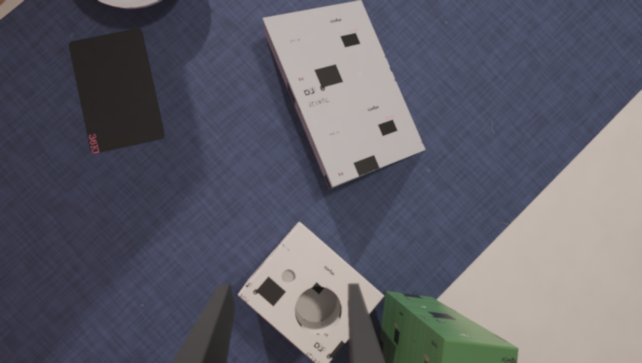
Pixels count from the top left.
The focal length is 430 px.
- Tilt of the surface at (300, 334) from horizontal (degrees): 0
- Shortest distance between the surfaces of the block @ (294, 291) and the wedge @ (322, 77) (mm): 33
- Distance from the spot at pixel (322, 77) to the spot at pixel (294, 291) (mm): 151
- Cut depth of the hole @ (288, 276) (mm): 4
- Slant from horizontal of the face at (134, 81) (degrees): 0
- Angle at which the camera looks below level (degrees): 84
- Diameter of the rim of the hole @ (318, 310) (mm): 28
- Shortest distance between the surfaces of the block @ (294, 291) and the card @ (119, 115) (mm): 116
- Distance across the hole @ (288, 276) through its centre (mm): 8
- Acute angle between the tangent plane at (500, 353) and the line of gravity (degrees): 90
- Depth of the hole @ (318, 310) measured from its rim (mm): 30
